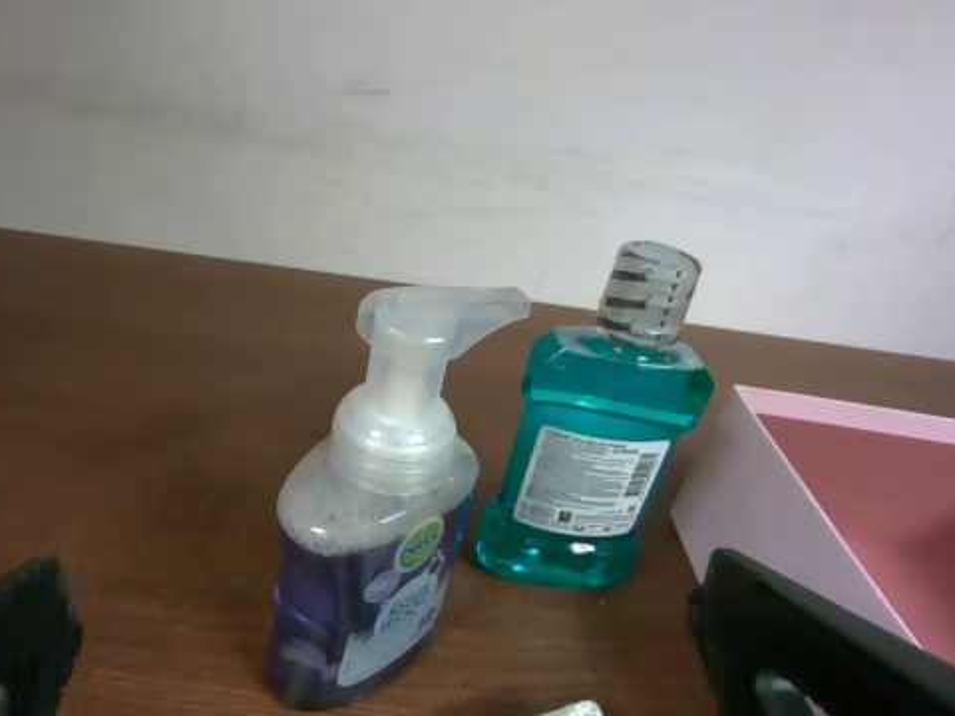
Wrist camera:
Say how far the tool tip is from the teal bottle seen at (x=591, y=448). 19.7 centimeters
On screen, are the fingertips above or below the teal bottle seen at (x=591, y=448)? below
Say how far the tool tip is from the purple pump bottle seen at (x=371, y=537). 11.2 centimeters
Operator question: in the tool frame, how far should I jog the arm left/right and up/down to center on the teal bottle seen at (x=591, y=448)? 8.5 centimeters right / 8.1 centimeters down
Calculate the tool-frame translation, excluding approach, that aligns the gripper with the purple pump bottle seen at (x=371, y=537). 0.6 centimeters left / 6.9 centimeters down
